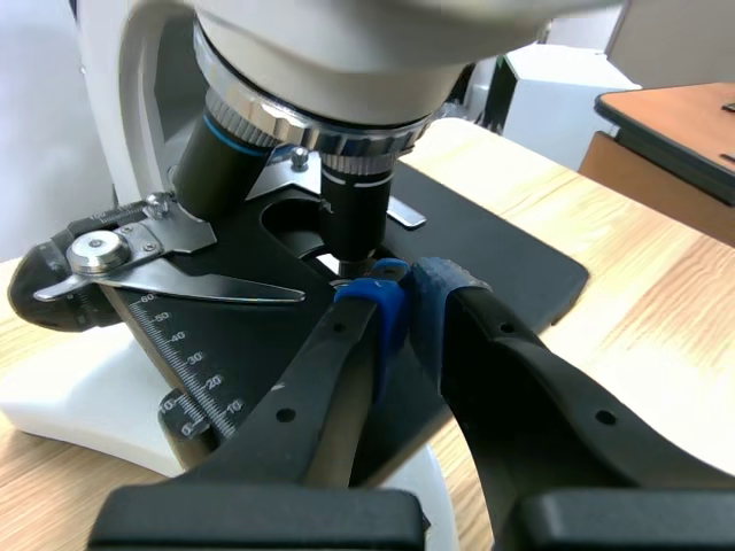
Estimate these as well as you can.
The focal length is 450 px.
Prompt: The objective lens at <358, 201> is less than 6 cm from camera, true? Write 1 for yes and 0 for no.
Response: 0

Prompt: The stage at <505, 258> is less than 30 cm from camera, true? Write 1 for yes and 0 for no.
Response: 1

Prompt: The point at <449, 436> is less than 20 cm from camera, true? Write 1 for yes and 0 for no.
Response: 0

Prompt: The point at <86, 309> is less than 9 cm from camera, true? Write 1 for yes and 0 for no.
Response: 0

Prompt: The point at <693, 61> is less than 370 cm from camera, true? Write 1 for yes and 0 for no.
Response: 1

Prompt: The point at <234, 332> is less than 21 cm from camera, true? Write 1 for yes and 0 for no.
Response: 1

